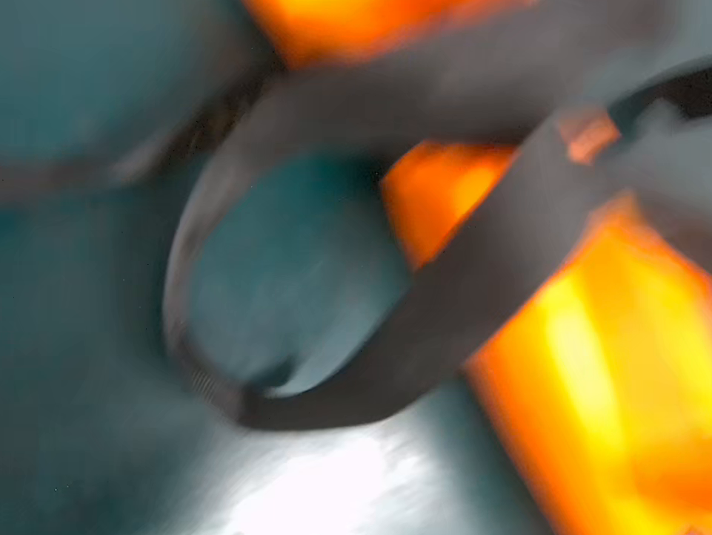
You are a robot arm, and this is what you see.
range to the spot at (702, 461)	7 in
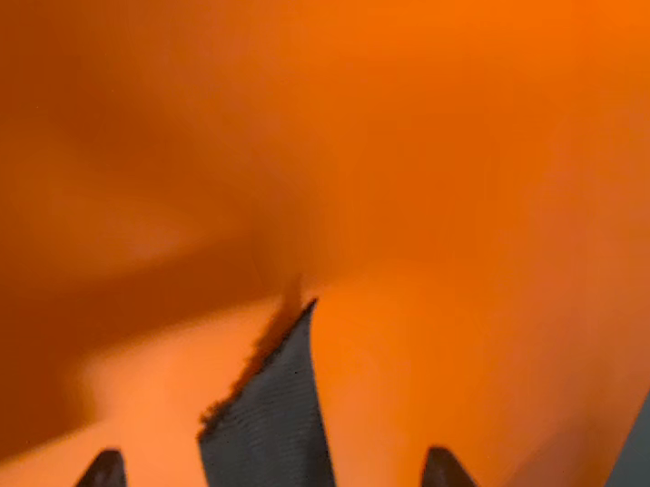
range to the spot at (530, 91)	6 in
